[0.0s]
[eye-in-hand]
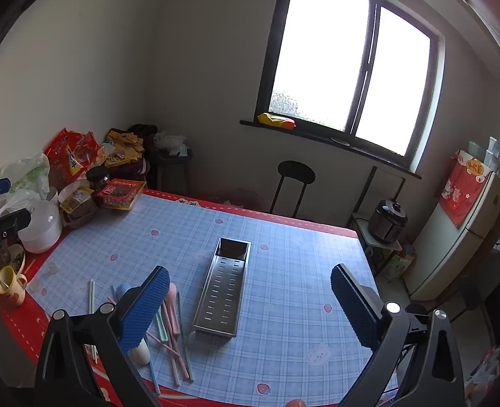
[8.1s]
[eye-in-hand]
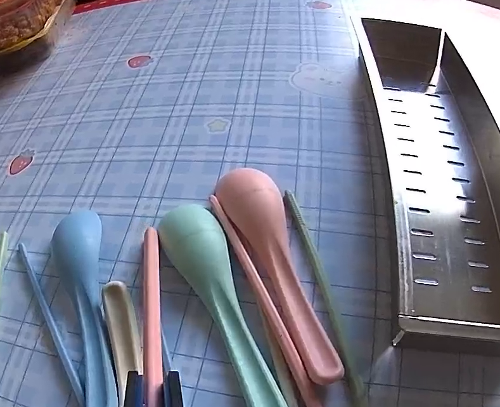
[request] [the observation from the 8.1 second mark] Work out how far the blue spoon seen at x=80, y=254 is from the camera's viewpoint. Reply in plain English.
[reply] The z-distance from the camera to the blue spoon seen at x=80, y=254 is 212 mm.
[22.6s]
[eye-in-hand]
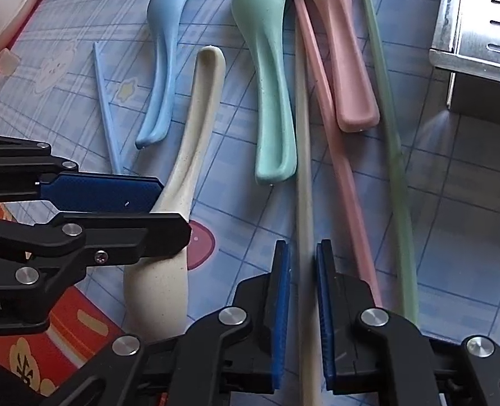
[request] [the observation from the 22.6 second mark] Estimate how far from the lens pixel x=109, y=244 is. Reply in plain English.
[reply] The z-distance from the camera to pixel x=109, y=244 is 109 mm.
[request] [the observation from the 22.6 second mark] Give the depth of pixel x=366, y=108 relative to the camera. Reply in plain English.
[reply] The z-distance from the camera to pixel x=366, y=108 is 124 mm.
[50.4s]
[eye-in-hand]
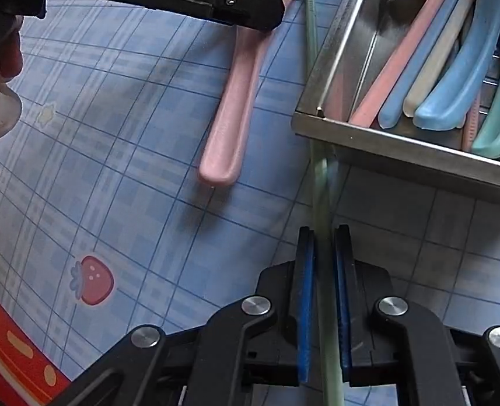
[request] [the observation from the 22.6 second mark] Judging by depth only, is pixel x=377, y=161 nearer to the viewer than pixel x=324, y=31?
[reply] Yes.
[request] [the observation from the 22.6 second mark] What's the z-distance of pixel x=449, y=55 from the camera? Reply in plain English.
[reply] From the lens, pixel x=449, y=55 is about 87 mm away.
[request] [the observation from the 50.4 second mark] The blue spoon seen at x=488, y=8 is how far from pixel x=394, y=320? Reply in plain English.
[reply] The segment joining pixel x=394, y=320 and the blue spoon seen at x=488, y=8 has a length of 133 mm.
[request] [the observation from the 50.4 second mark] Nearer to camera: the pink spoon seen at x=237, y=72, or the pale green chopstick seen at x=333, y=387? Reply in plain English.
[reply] From the camera's viewpoint, the closer of the pink spoon seen at x=237, y=72 and the pale green chopstick seen at x=333, y=387 is the pale green chopstick.
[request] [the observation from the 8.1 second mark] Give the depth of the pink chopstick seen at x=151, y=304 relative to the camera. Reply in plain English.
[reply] From where the picture was taken, the pink chopstick seen at x=151, y=304 is about 153 mm away.
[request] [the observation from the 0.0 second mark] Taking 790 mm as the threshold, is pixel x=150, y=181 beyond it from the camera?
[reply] Yes.
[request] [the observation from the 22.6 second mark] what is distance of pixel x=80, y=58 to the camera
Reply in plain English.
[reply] Along the camera's viewing axis, pixel x=80, y=58 is 256 mm out.
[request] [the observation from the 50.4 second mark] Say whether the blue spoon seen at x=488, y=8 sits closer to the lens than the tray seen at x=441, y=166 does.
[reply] No.
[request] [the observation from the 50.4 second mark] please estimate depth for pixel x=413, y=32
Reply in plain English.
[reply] The camera's distance to pixel x=413, y=32 comes out to 127 mm.
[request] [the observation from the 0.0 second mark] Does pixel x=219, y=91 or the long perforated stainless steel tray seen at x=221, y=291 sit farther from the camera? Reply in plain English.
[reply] From the camera's viewpoint, the farther of pixel x=219, y=91 and the long perforated stainless steel tray seen at x=221, y=291 is pixel x=219, y=91.
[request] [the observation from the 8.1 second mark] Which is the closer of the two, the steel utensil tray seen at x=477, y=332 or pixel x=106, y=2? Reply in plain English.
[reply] Looking at the steel utensil tray seen at x=477, y=332 and pixel x=106, y=2, the camera sits closer to the steel utensil tray seen at x=477, y=332.
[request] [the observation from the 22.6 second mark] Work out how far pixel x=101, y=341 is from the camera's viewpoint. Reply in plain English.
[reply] From where the picture was taken, pixel x=101, y=341 is about 172 mm away.
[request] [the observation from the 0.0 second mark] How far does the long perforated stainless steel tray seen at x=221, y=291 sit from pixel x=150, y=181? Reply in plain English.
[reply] The vector from pixel x=150, y=181 to the long perforated stainless steel tray seen at x=221, y=291 has a length of 1055 mm.
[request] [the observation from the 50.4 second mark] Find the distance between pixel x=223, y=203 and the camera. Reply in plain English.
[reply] Seen from the camera, pixel x=223, y=203 lies at a depth of 150 mm.
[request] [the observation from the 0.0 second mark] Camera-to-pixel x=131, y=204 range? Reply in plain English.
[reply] Pixel x=131, y=204 has a depth from the camera of 605 mm.
